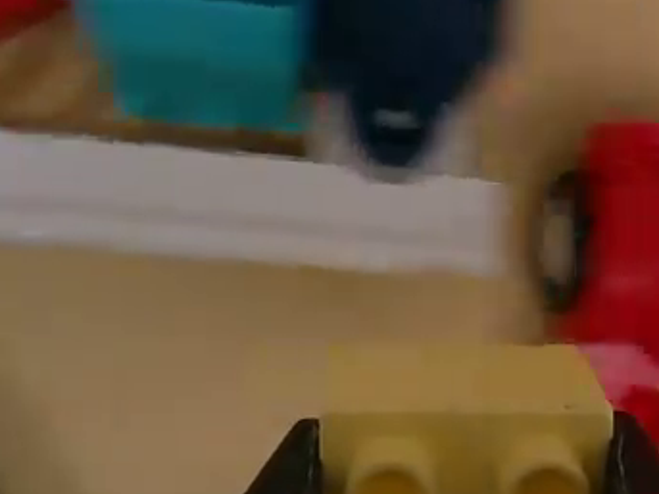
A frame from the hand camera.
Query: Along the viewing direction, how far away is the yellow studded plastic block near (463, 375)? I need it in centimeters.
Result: 8.8 cm
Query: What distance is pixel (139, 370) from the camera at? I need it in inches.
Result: 6.4 in
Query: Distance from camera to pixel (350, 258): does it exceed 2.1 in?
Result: Yes
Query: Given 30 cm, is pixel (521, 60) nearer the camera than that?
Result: Yes
